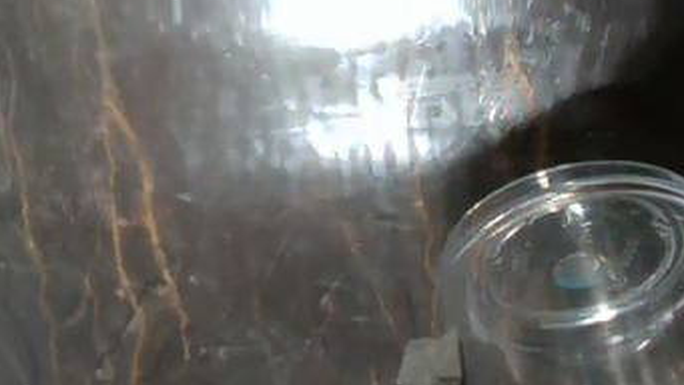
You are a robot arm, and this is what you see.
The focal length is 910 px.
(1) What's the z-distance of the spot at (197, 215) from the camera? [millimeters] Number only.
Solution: 325
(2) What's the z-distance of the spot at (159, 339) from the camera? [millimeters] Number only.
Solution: 340
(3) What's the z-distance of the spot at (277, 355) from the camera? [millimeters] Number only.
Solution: 337
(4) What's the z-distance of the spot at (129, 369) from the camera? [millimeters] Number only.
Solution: 345
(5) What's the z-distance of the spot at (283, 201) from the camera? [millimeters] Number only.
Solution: 319
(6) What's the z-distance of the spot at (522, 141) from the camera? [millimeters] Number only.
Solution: 302
